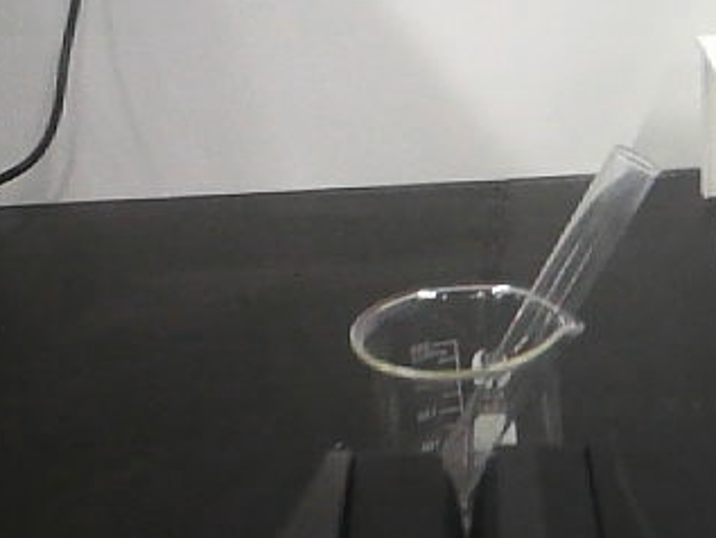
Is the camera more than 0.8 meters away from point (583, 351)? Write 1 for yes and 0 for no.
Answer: 0
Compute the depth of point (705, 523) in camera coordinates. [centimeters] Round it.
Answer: 43 centimeters.
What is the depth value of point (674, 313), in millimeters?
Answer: 610 millimeters.
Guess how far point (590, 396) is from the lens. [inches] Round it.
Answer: 21 inches.
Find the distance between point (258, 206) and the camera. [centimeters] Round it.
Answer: 88 centimeters.
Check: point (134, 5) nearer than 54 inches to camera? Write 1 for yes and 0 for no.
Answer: 1
